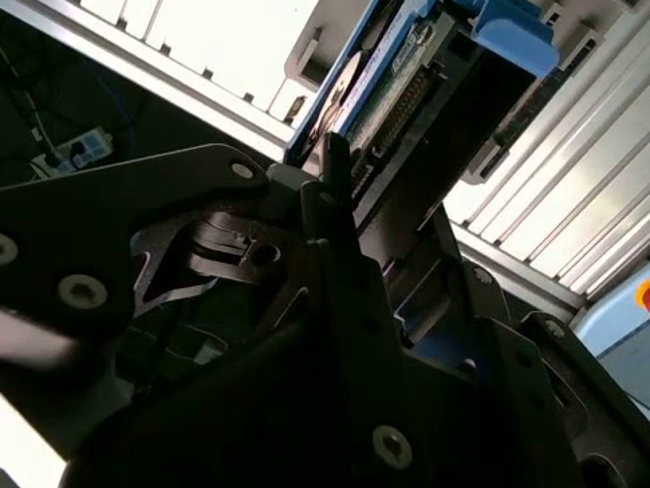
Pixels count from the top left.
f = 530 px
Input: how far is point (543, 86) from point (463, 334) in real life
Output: Between point (463, 334) and point (543, 86), the distance is 15.1in.
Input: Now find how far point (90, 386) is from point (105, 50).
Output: The actual distance between point (105, 50) and point (90, 386) is close to 17.5in.
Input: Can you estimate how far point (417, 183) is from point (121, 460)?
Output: The direct distance between point (121, 460) and point (417, 183) works out to 3.8in.
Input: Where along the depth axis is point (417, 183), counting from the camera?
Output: Measured from the camera, point (417, 183) is 5.3in away.
